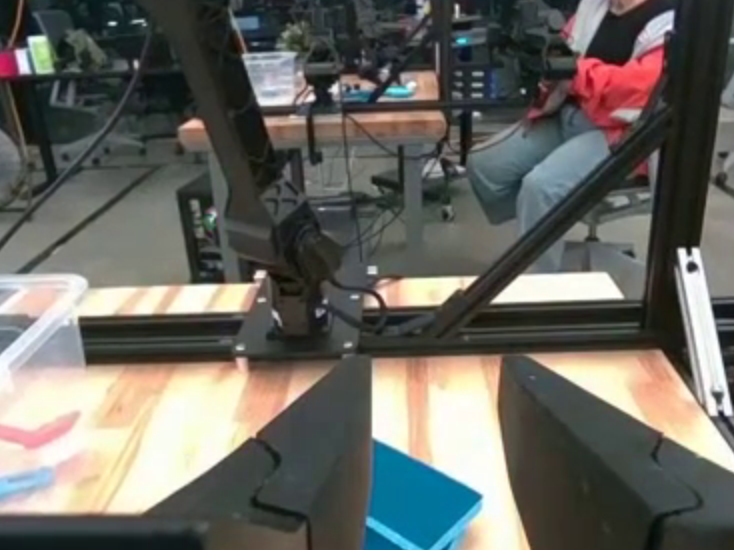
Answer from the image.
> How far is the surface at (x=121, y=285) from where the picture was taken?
296.2 cm
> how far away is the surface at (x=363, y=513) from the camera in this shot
9.2 cm
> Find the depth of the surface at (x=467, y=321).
65.6 cm
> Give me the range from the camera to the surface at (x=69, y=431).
50.8 cm
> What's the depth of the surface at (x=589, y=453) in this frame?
7.1 cm
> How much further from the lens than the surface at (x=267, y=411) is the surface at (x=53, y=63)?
340.7 cm
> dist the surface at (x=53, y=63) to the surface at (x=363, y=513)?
455.3 cm
